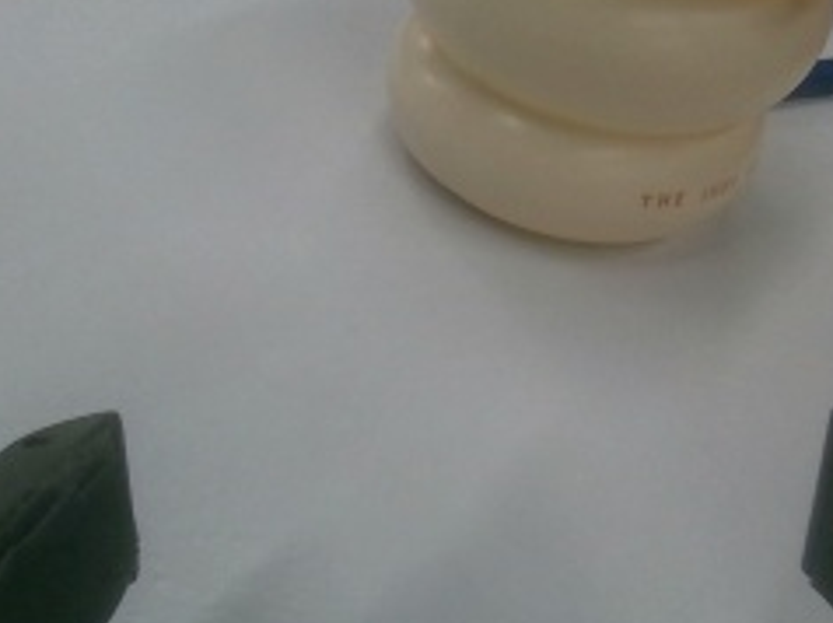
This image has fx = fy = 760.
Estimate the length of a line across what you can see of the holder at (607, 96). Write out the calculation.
Real span ~ 8.9 cm
Edge pixels: (393, 110), (768, 110)
Apparent span = 768 - 393 = 375 px
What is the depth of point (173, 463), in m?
0.144
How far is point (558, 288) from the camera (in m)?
0.189
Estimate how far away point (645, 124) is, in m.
0.165
